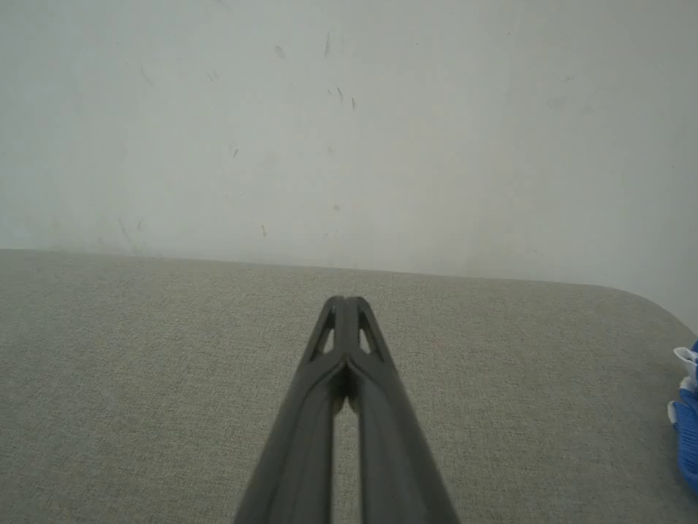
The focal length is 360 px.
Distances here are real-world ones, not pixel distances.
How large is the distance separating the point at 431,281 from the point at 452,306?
2.21 inches

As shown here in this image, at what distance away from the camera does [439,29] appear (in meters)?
0.423

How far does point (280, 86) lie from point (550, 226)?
0.435m

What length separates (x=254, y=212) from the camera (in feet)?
1.915

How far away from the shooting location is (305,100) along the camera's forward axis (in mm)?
483

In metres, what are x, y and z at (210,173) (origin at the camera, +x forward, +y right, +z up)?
(0.557, -0.217, 0.137)

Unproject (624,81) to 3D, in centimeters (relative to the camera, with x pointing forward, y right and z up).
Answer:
(42.6, 33.6, 22.0)

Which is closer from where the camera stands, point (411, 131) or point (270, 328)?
point (270, 328)

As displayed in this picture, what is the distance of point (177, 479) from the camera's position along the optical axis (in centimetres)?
22.1

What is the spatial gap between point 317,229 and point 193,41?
308mm

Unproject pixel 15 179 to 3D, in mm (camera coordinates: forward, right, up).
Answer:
(605, -585, 145)

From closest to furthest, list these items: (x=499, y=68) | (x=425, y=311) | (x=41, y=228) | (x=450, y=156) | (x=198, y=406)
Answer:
1. (x=198, y=406)
2. (x=425, y=311)
3. (x=499, y=68)
4. (x=450, y=156)
5. (x=41, y=228)

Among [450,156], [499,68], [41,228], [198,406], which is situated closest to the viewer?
[198,406]

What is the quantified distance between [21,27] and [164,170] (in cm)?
26.4

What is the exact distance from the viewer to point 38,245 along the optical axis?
68.3 cm

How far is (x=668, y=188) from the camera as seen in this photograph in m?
0.482

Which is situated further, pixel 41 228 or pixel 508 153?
pixel 41 228

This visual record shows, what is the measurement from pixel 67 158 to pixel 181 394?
0.523 metres

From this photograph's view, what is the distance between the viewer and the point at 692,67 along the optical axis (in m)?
0.408

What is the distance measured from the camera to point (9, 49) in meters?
0.488

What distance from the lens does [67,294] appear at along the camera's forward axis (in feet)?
1.311

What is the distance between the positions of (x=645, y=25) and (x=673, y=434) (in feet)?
1.429

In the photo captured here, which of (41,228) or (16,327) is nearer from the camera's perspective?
(16,327)
